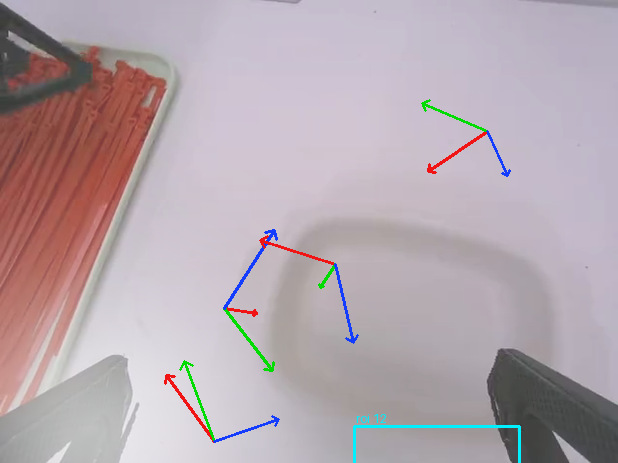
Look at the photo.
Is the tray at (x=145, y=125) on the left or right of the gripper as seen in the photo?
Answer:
left
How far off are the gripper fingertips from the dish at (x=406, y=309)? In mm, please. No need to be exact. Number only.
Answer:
207
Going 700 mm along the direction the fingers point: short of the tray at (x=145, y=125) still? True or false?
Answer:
false
